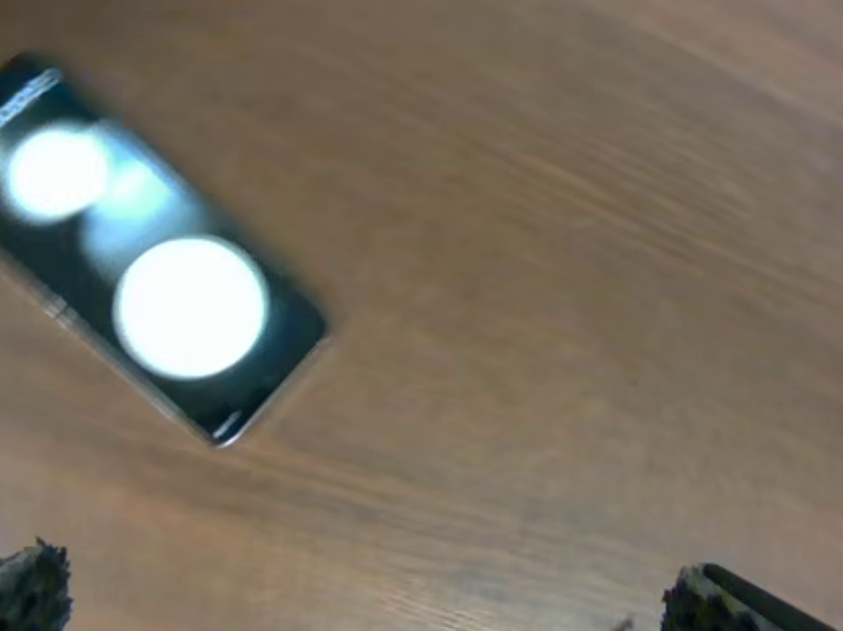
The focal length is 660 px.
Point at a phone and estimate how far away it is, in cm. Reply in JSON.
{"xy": [141, 262], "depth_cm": 25.8}
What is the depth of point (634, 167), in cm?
30.8
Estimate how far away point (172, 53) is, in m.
0.27
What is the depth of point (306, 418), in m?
0.27
